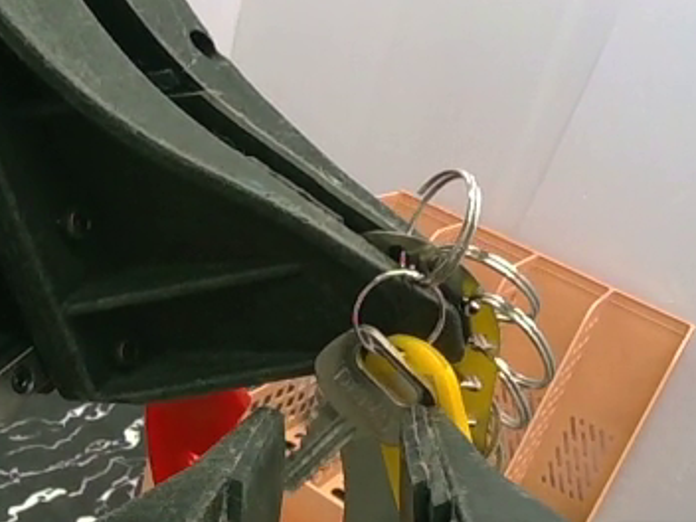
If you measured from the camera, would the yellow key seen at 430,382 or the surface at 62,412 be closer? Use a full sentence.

Between the yellow key seen at 430,382 and the surface at 62,412, the one more in the foreground is the yellow key seen at 430,382.

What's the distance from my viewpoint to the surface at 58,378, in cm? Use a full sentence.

From the lens, the surface at 58,378 is about 16.5 cm away.

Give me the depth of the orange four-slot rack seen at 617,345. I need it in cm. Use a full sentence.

Relative to the camera, the orange four-slot rack seen at 617,345 sits at a depth of 71.9 cm.

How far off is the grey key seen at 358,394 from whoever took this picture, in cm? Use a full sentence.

In camera coordinates, the grey key seen at 358,394 has a depth of 15.3 cm.

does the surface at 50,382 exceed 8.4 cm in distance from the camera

yes

